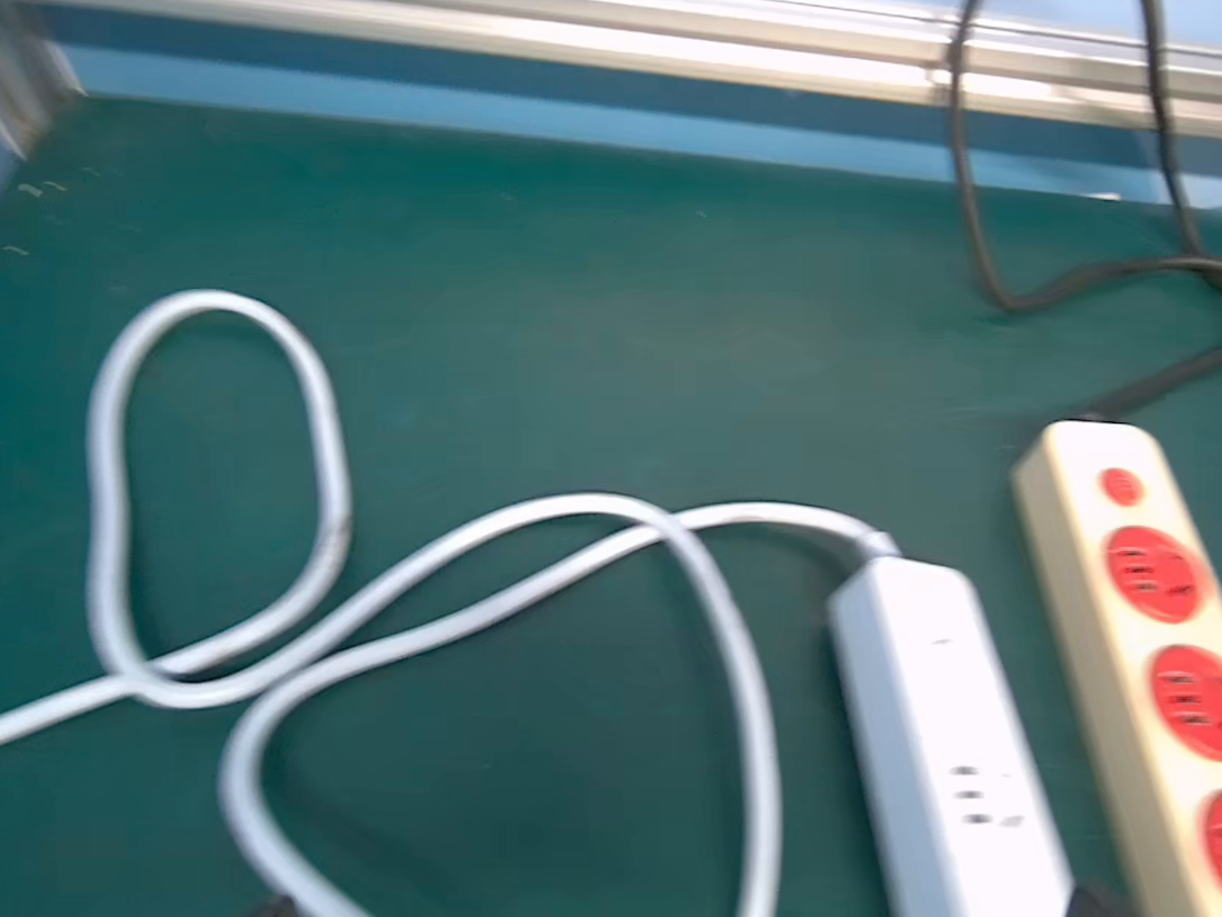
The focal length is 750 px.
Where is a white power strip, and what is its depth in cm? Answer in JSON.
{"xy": [944, 761], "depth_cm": 21.3}
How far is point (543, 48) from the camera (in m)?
0.344
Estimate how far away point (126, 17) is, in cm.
36.8
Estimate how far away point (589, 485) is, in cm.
29.2
